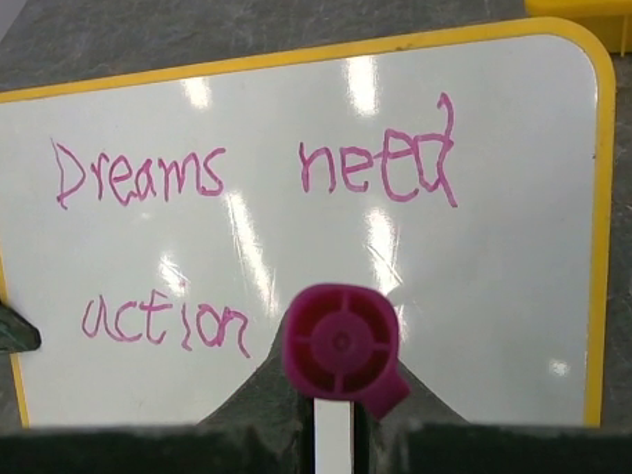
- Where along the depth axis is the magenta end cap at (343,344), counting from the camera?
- 7.1cm
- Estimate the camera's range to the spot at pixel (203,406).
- 28.6cm
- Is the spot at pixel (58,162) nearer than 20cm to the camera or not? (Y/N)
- N
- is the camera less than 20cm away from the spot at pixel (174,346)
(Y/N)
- N
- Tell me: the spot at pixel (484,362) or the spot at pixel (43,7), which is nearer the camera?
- The spot at pixel (484,362)
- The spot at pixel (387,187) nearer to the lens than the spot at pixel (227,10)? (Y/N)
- Y
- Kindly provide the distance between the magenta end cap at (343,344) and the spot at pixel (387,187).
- 15.8cm
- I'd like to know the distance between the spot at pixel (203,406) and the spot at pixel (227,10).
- 43.8cm
